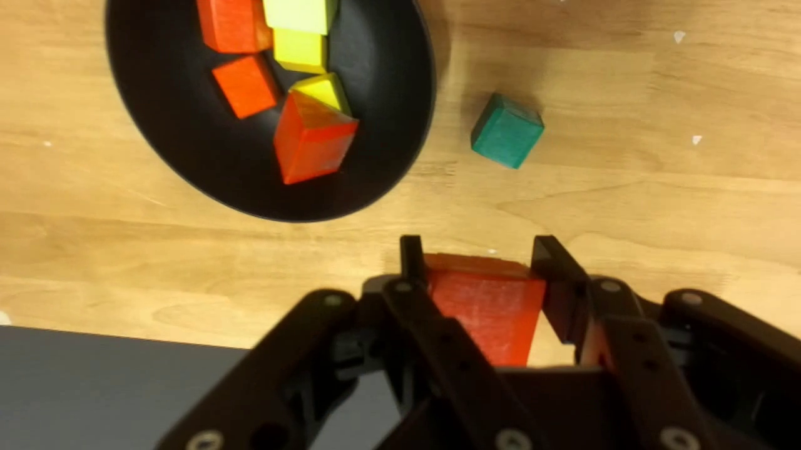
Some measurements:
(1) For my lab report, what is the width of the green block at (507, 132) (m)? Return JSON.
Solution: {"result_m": 0.037}
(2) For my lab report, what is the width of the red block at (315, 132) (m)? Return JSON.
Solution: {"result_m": 0.044}
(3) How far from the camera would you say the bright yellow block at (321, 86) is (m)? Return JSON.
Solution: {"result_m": 0.279}
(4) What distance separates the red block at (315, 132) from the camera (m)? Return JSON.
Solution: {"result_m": 0.258}
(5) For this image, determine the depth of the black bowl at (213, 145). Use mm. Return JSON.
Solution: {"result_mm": 297}
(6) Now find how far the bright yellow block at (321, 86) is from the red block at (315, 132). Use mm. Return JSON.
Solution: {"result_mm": 39}
